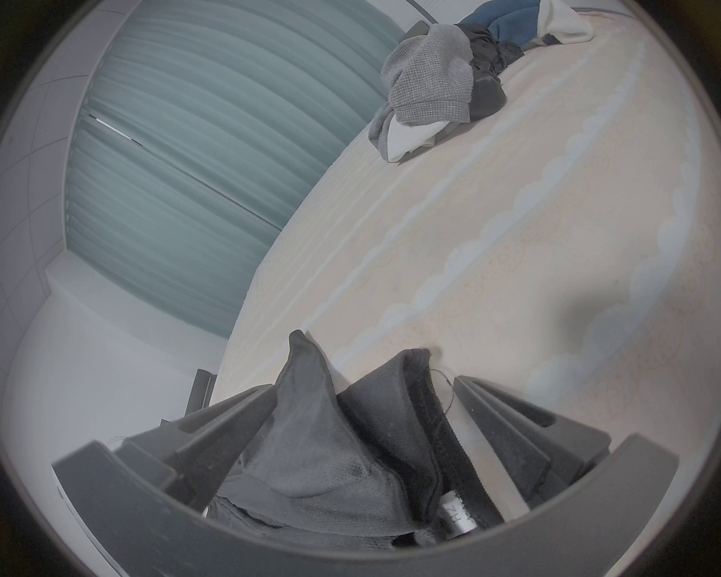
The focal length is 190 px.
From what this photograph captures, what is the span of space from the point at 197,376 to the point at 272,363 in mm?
2240

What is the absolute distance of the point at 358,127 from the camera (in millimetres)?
1050

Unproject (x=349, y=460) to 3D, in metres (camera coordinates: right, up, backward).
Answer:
(-0.006, -0.088, -0.080)

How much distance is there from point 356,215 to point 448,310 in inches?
8.11

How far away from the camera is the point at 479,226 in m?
0.10

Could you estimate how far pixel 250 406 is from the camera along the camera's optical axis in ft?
0.22

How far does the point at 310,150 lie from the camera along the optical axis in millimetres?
1099

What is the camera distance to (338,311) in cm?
18.4

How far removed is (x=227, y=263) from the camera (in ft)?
4.88

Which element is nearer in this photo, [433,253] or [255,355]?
[433,253]

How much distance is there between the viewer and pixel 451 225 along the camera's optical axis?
0.401 feet

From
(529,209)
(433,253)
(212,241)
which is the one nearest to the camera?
(529,209)

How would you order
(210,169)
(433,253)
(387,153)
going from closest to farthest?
(433,253)
(387,153)
(210,169)

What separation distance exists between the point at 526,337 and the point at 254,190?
1565 mm

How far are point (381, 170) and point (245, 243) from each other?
1507 mm

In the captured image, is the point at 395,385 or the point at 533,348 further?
the point at 395,385

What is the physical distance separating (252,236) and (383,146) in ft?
4.79

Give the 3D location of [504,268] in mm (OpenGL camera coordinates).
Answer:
(72, 11, -83)

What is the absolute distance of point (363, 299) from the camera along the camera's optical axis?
0.16 meters

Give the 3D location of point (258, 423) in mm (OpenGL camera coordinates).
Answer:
(-46, -59, -70)

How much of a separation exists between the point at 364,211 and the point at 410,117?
5.05 inches

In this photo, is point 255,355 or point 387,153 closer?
point 387,153

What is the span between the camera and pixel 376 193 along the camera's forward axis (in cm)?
24.6
